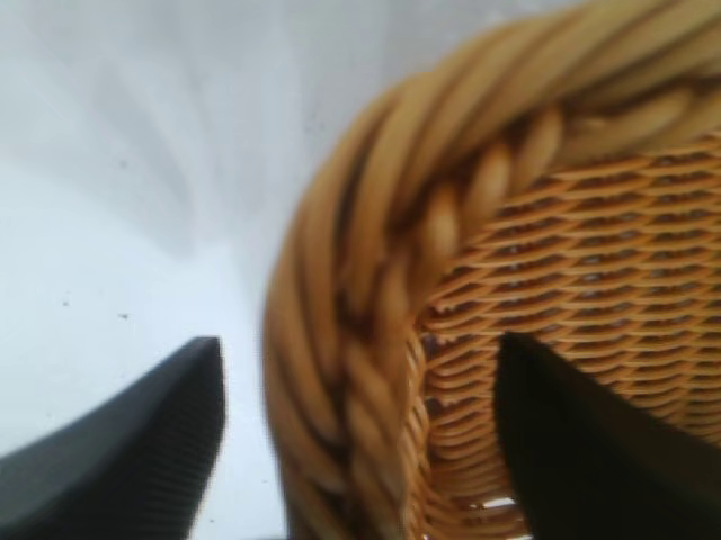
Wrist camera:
Distance of the point at x=221, y=389 from the lens, in meters? 0.118
What's the camera's distance to the point at x=639, y=173, in meters? 0.143
For this image, determine the depth of the point at x=106, y=74. Use meters. 0.134
